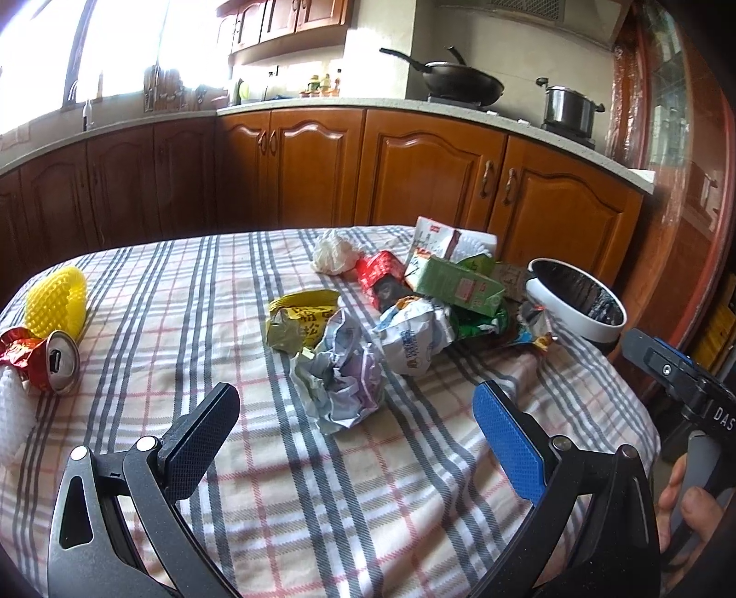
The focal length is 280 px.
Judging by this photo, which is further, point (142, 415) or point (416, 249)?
point (416, 249)

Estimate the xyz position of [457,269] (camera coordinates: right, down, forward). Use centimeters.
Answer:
(9.0, -2.9, 23.4)

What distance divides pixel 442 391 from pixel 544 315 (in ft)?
0.46

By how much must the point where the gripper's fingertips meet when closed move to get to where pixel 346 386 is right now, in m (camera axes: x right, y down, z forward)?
(-0.005, 0.018, 0.045)

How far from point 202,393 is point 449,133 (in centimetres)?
85.3

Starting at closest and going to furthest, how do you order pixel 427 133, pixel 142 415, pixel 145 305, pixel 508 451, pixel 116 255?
pixel 508 451, pixel 142 415, pixel 145 305, pixel 116 255, pixel 427 133

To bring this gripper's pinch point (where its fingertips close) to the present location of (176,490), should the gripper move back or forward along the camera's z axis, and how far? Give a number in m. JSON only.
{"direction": "back", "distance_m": 0.076}

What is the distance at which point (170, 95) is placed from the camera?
106.4cm

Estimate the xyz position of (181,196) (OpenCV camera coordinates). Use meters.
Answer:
(-0.887, -0.546, 1.187)

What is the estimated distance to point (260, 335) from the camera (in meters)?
0.24

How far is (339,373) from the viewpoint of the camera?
0.17 metres

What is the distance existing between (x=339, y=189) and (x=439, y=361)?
882 mm

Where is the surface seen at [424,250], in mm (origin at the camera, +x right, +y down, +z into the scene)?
(82, -61, 321)

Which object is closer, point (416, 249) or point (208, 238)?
point (416, 249)

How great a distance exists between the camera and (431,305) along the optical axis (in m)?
0.22

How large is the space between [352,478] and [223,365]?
0.441 feet

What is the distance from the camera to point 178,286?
0.29m

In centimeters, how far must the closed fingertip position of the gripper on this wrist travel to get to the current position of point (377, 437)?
7.4

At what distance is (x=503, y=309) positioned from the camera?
248 mm

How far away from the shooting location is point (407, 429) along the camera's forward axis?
0.600 feet

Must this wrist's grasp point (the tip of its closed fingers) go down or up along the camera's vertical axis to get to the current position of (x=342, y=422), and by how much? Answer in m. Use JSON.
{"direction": "down", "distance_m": 0.039}

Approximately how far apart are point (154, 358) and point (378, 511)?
8.37 inches

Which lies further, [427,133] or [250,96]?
[250,96]

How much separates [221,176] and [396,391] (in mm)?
1504

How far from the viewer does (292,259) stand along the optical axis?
37.6 centimetres

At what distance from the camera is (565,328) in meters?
0.29

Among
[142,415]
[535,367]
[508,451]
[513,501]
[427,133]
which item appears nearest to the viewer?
[508,451]
